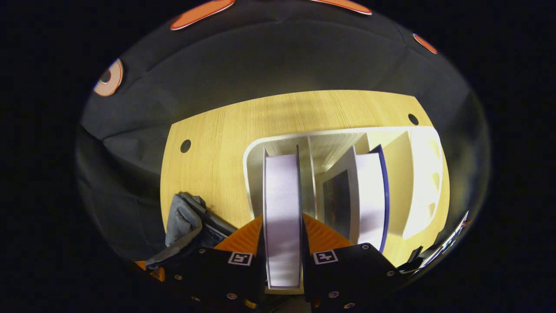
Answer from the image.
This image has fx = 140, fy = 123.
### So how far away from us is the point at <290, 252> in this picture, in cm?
about 10.3 centimetres

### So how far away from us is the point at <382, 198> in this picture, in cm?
about 9.7 centimetres

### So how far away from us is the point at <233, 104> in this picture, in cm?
about 44.5 centimetres

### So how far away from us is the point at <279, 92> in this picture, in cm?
about 39.3 centimetres

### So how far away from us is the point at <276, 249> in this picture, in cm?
about 10.6 centimetres

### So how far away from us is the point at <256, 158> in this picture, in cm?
about 19.7 centimetres

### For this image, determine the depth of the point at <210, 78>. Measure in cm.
about 26.9 centimetres

